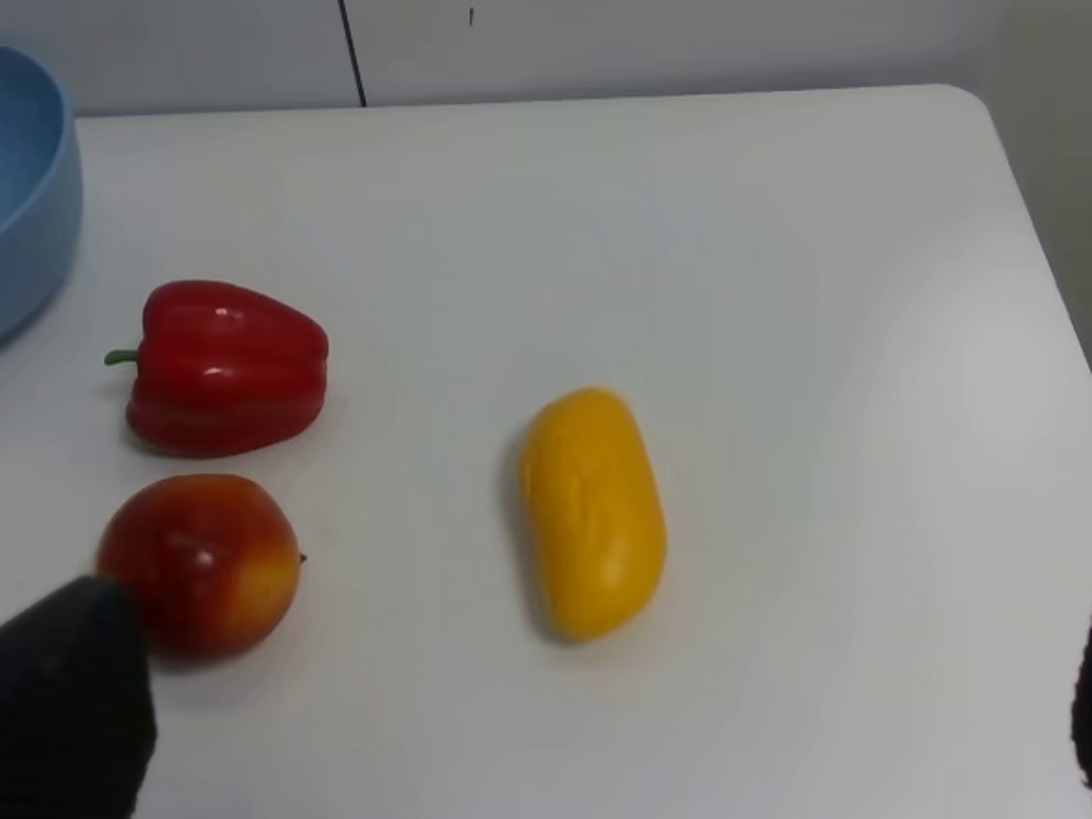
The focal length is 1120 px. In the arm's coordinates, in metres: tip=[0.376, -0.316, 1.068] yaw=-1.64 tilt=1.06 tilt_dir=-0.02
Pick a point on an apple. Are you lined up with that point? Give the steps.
Apple: pixel (197, 565)
Going straight down, the gripper lands: below the image
Offset right in the image ~ -0.181 m
Offset up in the image ~ 0.163 m
Image right, in the arm's axes = (cos(yaw), sin(yaw)) = (cos(-1.64), sin(-1.64)) = (-0.069, -0.998)
Image up, in the arm's axes = (-sin(yaw), cos(yaw)) = (0.998, -0.069)
Move = offset right * image right + offset up * image up = -0.181 * (-0.069, -0.998) + 0.163 * (0.998, -0.069) = (0.175, 0.169) m
Goal = tip + move = (0.376, -0.316) + (0.175, 0.169) = (0.551, -0.147) m
Distance to move = sqrt(0.175**2 + 0.169**2) = 0.243 m
Lined up (within 0.02 m)? 0.243 >= 0.02, so no
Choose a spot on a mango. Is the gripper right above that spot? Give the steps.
Mango: pixel (591, 513)
Going straight down, the gripper lands: below the image
Offset right in the image ~ -0.031 m
Offset up in the image ~ 0.196 m
Image right, in the arm's axes = (cos(yaw), sin(yaw)) = (cos(-1.64), sin(-1.64)) = (-0.069, -0.998)
Image up, in the arm's axes = (-sin(yaw), cos(yaw)) = (0.998, -0.069)
Move = offset right * image right + offset up * image up = -0.031 * (-0.069, -0.998) + 0.196 * (0.998, -0.069) = (0.198, 0.017) m
Goal = tip + move = (0.376, -0.316) + (0.198, 0.017) = (0.574, -0.299) m
Distance to move = sqrt(0.198**2 + 0.017**2) = 0.199 m
Lined up (within 0.02 m)? 0.199 >= 0.02, so no
